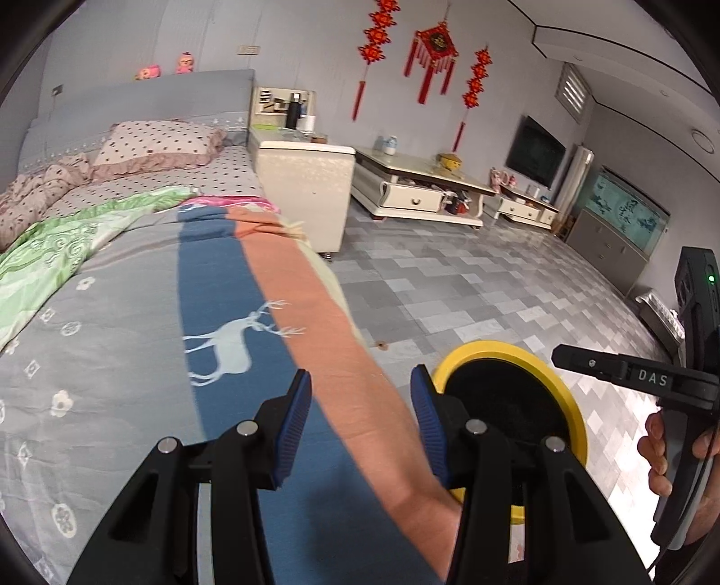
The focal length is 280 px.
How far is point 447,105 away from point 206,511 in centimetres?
316.5

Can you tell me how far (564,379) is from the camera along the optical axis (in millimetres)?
1171

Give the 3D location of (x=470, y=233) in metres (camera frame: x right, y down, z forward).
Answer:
(1.051, -0.697, 2.415)

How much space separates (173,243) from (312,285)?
32.4 cm

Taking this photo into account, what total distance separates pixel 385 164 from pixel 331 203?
0.83m

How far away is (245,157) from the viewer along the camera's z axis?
1202mm

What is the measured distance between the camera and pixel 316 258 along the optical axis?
52.3 centimetres

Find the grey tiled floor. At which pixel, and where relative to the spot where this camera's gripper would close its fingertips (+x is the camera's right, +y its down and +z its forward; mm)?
(495, 279), offset (969, -231, 1670)

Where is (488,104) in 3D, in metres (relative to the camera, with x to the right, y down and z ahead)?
(1.459, -2.308, 2.260)

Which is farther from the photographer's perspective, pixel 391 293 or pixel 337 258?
pixel 337 258

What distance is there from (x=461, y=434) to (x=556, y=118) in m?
4.91

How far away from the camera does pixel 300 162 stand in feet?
3.51

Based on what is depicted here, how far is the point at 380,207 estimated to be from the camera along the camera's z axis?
1977 mm

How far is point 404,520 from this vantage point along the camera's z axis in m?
0.20

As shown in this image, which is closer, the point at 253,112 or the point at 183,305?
the point at 183,305

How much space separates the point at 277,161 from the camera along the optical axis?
1.02 m

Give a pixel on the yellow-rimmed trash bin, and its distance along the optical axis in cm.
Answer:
(509,396), 40.3 cm

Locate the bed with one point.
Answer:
(113, 315)

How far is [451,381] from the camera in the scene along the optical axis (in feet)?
1.16

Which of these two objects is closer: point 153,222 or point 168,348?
point 168,348
